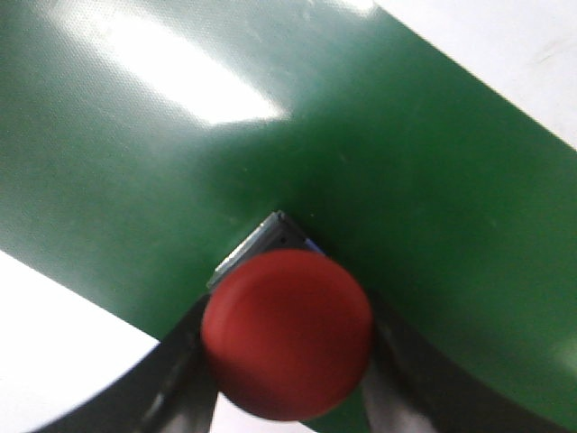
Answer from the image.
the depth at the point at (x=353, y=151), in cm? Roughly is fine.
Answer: Around 17 centimetres
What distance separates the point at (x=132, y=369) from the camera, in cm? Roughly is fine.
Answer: Around 8 centimetres
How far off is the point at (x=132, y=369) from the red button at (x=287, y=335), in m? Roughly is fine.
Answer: Around 0.03 metres
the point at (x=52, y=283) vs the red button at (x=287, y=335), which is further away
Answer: The point at (x=52, y=283)
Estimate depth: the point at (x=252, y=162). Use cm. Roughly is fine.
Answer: Around 17 centimetres
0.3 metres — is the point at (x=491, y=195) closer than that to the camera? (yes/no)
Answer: Yes
